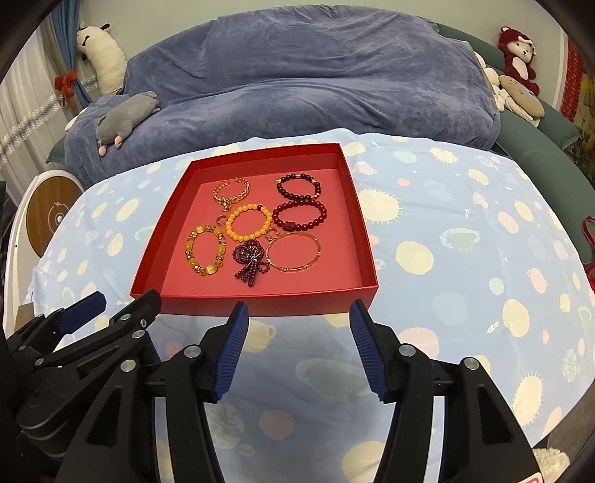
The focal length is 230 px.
Out of the spot at pixel <331, 265> and the spot at pixel <253, 373>, the one further from the camera is the spot at pixel <331, 265>.
In this image, the depth of the spot at pixel <280, 59> is roughly 87 cm.
The nearer to the camera, of the spot at pixel <389, 100> and the spot at pixel <269, 178>, is the spot at pixel <269, 178>.
The camera's distance to the spot at pixel <208, 80> comes out to 95 cm.
